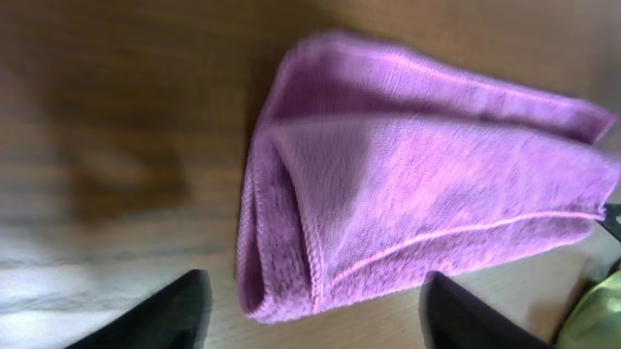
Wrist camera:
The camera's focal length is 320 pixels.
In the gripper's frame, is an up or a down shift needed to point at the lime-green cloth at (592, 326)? down
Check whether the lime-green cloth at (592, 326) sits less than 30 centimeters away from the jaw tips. no
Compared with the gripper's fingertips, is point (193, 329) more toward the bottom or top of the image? bottom
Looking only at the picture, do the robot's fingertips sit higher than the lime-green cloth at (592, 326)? yes
